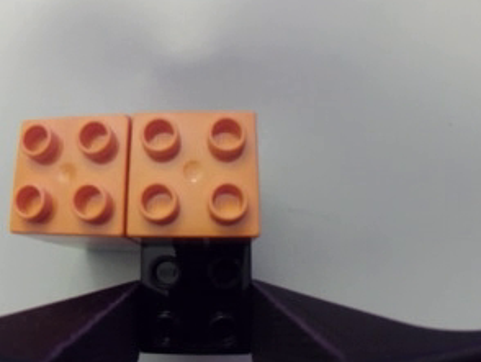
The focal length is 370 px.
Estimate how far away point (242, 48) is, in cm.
16.3
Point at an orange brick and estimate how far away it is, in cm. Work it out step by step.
Location: (193, 194)
Edges: (130, 174), (257, 174)
Apparent size = 257 - 130 = 127 px
Real size ≈ 3.0 cm
Depth = focal length * real size / apparent size = 370 * 3.0 / 127 = 8.7 cm
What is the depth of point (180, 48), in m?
0.17
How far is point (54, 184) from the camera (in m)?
0.09
